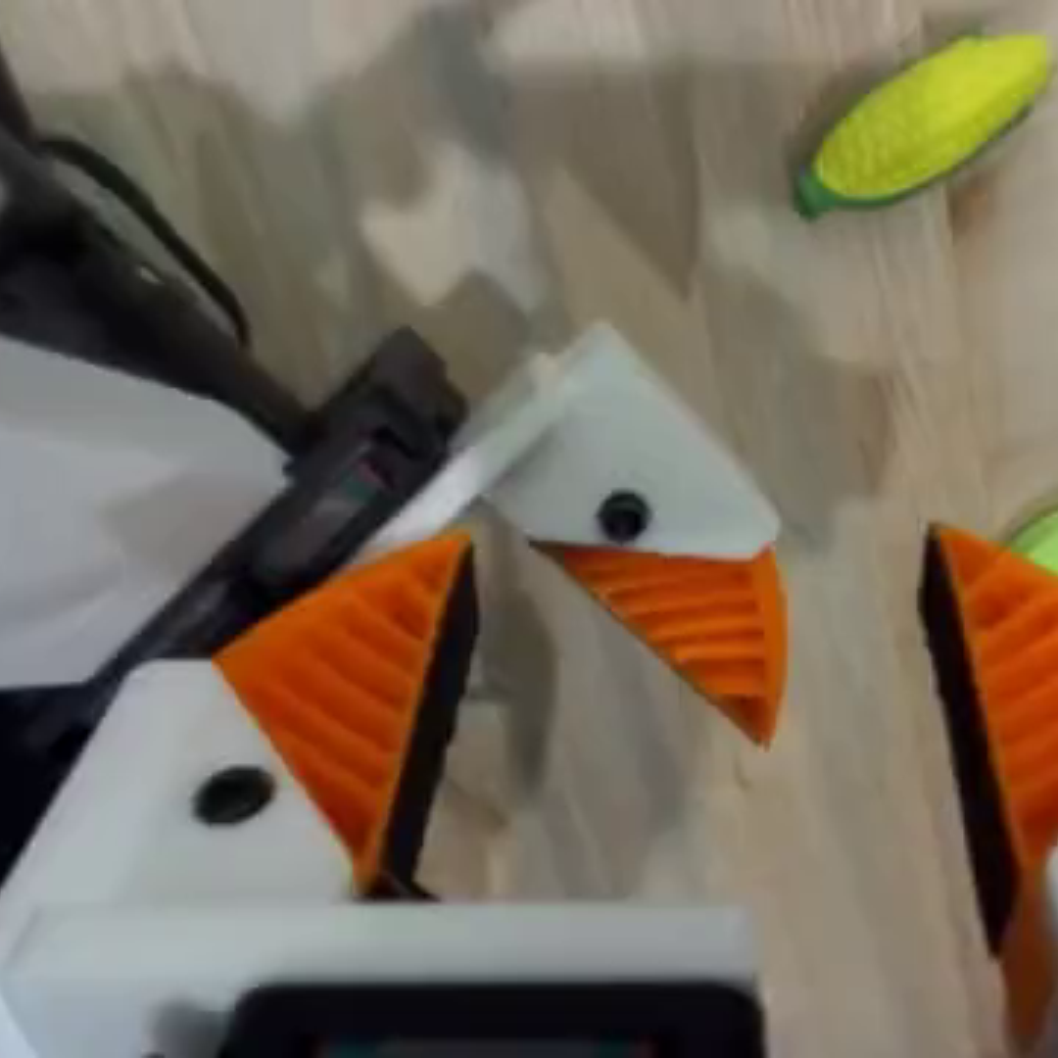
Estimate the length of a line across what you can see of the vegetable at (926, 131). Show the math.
True size ≈ 3.6 cm
Opposite edges: (890, 77), (954, 172)
Size in pixels = √((954 − 890)² + (172 − 77)²) = 115 px
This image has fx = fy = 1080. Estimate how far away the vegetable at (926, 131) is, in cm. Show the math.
Distance = focal length × true size / size in pixels = 1080 × 3.6 / 115 = 33.8 cm
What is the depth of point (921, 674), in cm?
43.7
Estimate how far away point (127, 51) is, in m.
0.34
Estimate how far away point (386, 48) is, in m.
0.34
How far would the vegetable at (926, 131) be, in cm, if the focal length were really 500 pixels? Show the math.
Distance = focal length × true size / size in pixels = 500 × 3.6 / 115 = 15.7 cm
